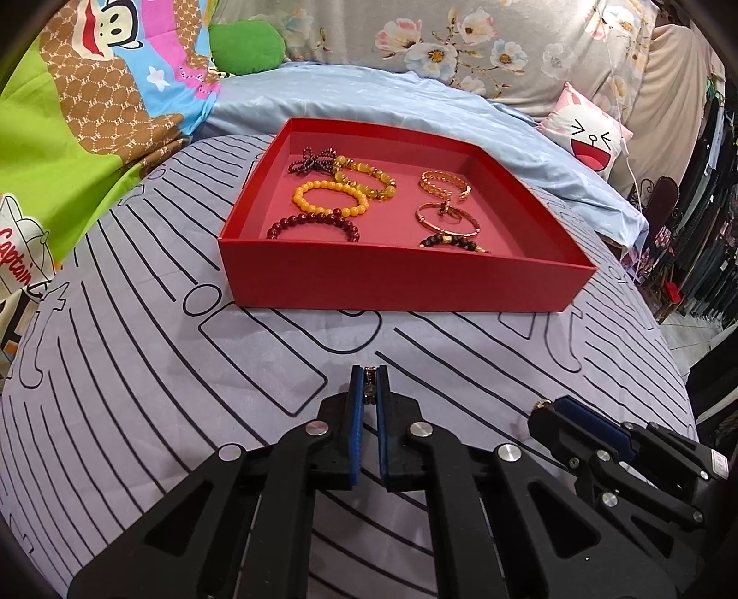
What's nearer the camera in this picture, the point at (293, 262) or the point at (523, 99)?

The point at (293, 262)

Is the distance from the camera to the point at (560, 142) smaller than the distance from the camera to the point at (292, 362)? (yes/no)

No

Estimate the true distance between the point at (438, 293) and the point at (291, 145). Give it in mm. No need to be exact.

257 mm

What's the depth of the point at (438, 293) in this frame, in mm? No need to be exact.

158 mm

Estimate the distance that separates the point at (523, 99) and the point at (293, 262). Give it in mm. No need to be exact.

1393 mm

